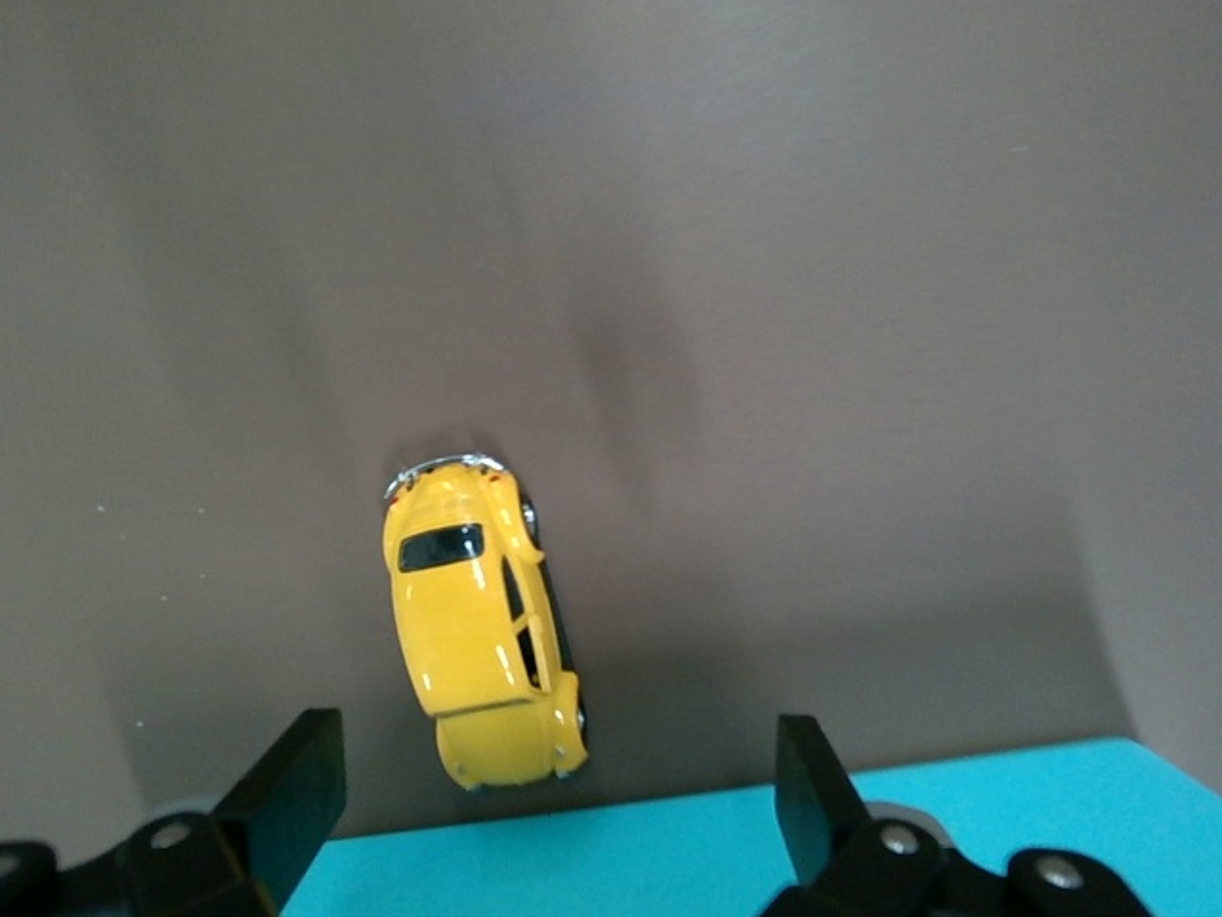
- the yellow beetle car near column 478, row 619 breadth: 5 centimeters
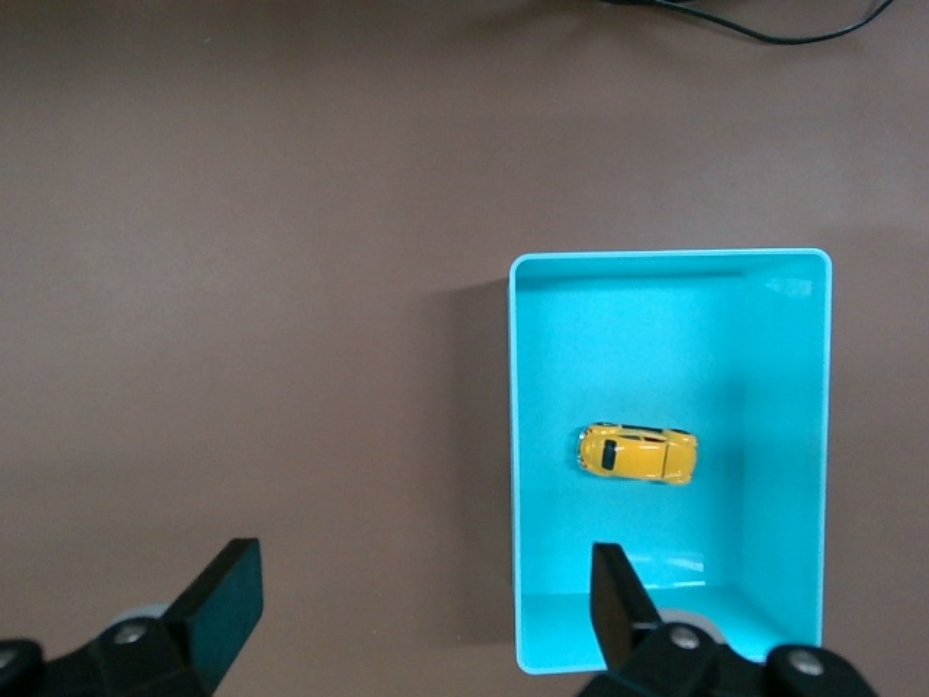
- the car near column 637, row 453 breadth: 5 centimeters
